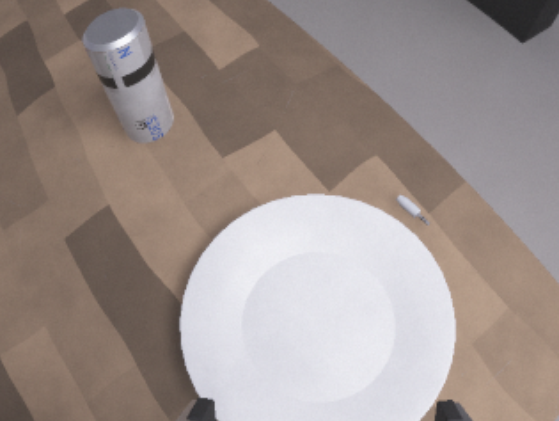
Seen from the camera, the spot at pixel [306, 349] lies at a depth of 32 centimeters.
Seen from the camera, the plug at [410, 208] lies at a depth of 36 centimeters.
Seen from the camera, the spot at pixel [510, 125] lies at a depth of 129 centimeters.
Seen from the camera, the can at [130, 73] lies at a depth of 32 centimeters.
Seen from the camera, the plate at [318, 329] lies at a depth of 32 centimeters.
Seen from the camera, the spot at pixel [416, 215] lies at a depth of 37 centimeters.
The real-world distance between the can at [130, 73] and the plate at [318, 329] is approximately 26 centimeters.
